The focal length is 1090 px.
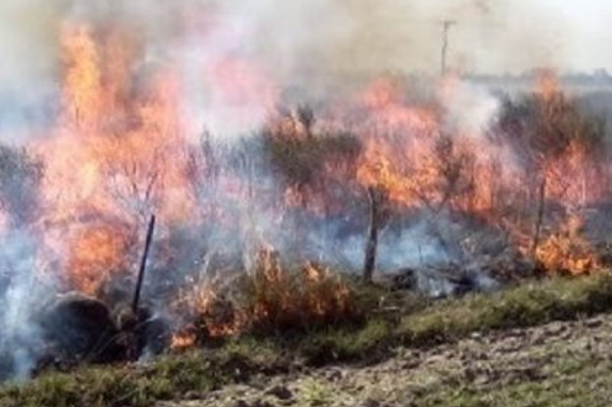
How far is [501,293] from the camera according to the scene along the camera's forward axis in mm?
12030

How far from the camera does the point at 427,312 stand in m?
11.3

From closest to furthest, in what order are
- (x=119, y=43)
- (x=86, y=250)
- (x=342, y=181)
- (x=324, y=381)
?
(x=324, y=381) → (x=86, y=250) → (x=342, y=181) → (x=119, y=43)

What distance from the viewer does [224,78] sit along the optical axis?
72.0 ft

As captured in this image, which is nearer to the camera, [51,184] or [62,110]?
[51,184]

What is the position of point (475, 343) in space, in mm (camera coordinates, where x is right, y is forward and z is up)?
(1600, 10333, -1324)

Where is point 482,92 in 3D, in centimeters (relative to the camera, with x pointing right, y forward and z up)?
(405, 2518, 254)

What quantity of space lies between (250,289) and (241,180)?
5256 millimetres

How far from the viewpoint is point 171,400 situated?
8808 mm

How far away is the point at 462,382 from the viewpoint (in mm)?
8831

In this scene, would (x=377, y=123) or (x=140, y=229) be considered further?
(x=377, y=123)

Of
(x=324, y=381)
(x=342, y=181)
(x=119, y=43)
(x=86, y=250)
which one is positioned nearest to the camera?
(x=324, y=381)

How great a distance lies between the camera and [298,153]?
16.5 m

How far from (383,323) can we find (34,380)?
348cm

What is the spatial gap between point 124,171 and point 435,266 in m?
4.52

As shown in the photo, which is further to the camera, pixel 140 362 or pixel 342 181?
pixel 342 181

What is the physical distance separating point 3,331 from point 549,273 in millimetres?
6821

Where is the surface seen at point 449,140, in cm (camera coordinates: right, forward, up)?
(240, 1837, 105)

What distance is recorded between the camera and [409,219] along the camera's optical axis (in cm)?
1641

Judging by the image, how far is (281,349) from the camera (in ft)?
32.8

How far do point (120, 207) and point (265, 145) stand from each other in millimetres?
2959

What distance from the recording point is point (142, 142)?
16183mm

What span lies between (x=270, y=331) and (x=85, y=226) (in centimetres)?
436
